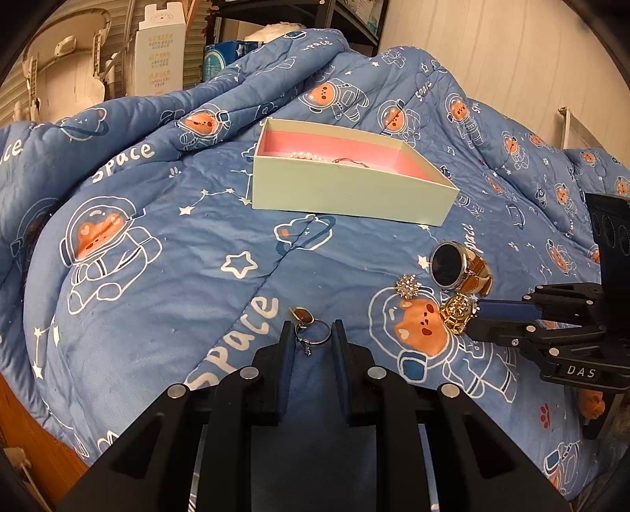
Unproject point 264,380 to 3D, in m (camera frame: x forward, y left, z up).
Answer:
(0.078, 0.018, -0.041)

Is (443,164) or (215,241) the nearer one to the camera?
(215,241)

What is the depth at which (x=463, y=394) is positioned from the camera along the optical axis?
61 millimetres

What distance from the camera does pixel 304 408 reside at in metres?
0.092

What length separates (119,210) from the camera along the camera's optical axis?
0.143 meters

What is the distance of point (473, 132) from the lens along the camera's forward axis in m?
0.407

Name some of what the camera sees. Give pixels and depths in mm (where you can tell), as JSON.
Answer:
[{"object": "quilt", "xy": [158, 256], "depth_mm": 131}, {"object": "snowflake brooch", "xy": [408, 286], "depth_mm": 158}, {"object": "thin silver ring", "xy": [313, 336]}, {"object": "brown-stone ring", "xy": [302, 314]}]

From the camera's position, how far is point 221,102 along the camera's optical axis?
10.03 inches

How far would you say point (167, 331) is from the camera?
0.102m

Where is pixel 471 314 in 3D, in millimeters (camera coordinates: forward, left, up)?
(138, -107, -34)

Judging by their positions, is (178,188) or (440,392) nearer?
(440,392)

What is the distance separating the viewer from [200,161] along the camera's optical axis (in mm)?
240

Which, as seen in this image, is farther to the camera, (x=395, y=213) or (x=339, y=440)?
(x=395, y=213)

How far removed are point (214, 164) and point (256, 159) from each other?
0.106 m

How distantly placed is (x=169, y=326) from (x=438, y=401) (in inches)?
4.83

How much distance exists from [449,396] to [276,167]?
179 millimetres

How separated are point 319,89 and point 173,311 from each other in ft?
1.233

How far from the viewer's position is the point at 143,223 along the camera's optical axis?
147 mm
